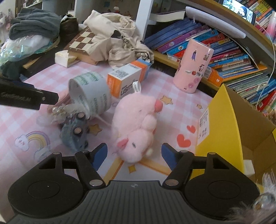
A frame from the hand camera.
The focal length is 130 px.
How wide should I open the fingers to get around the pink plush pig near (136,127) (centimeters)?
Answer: Approximately 6.4 centimeters.
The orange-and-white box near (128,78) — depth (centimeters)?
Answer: Approximately 28.8 centimeters.
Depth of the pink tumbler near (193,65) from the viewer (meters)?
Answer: Approximately 0.326 meters.
